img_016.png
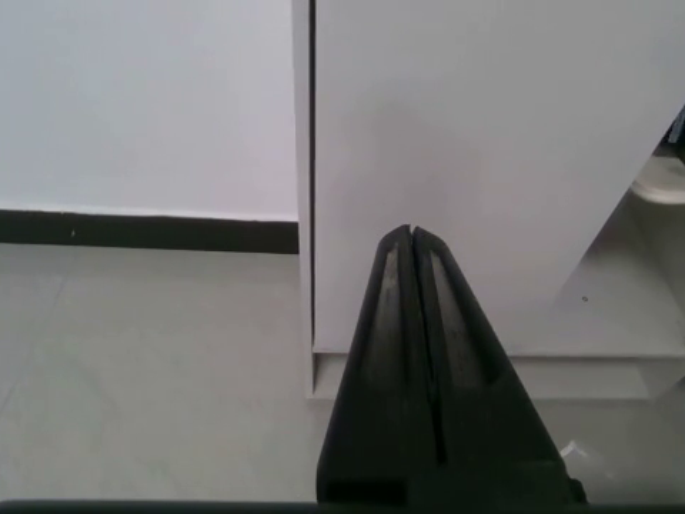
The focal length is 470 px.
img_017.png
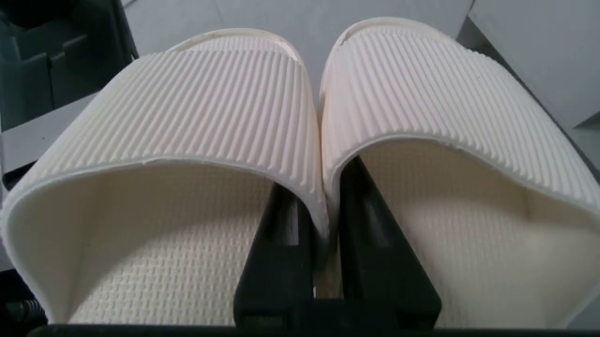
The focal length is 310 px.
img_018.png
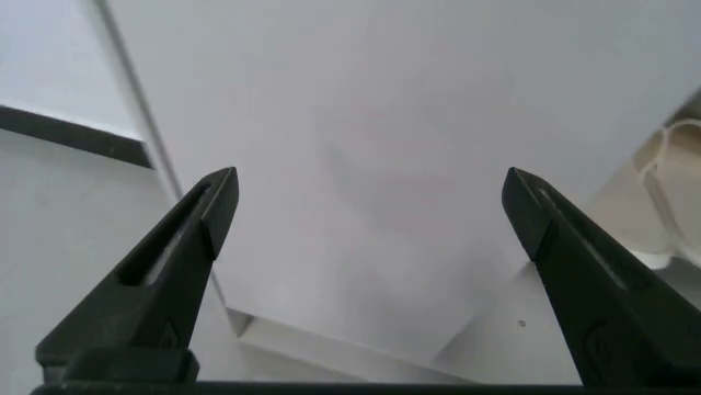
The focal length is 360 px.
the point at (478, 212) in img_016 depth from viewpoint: 0.294 m
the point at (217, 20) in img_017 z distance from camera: 0.748 m
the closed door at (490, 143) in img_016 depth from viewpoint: 0.255 m
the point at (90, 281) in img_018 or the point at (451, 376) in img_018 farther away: The point at (90, 281) in img_018
